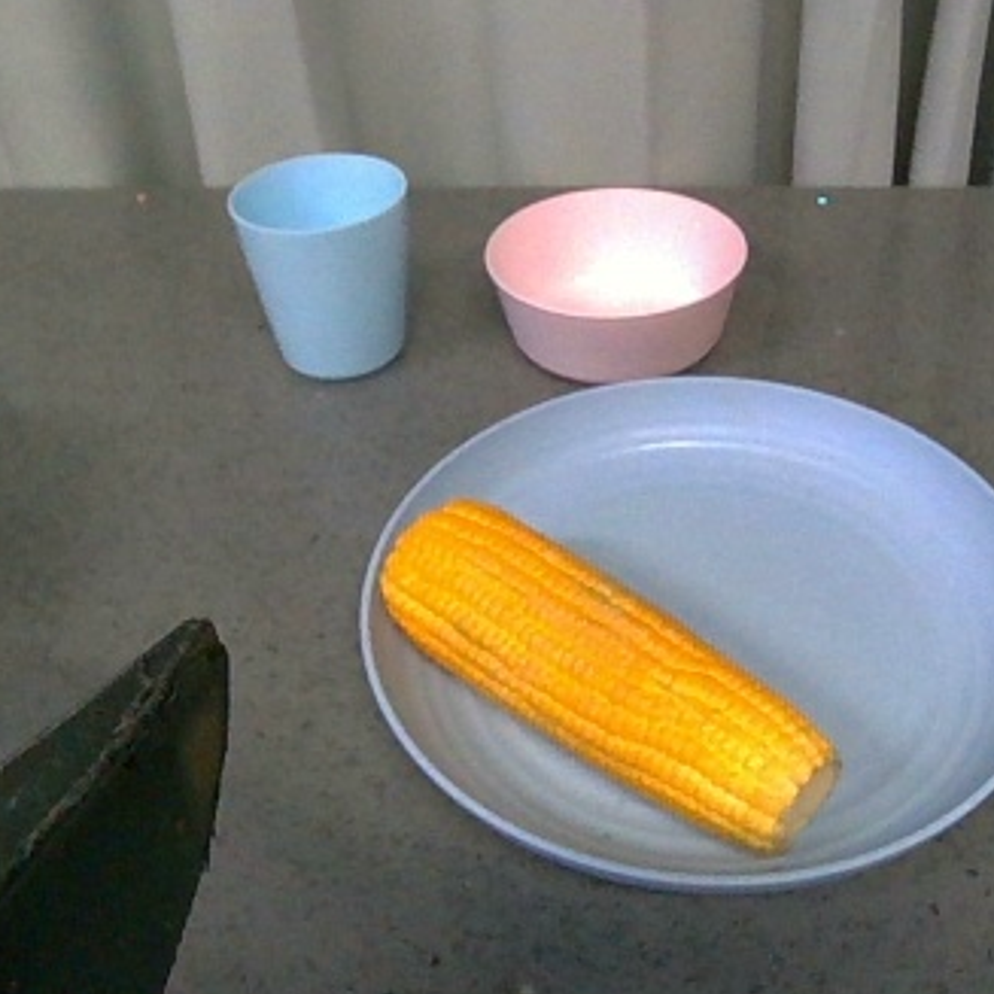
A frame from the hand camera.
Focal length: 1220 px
Relative to my fingertips, how far to the side is the corn seen at <609, 676> (centimeters)? -> 1.3 cm to the left
From the jaws, how far left or right is the cup seen at <323, 262> (centimeters)? -> 13.7 cm to the left
How much more forward travel do the fingers need to be level with the cup seen at <323, 262> (centimeters)? -> 39.4 cm
how far ahead along the gripper direction is the corn seen at <609, 676>
Report lengths in centimeters. -> 18.7 cm
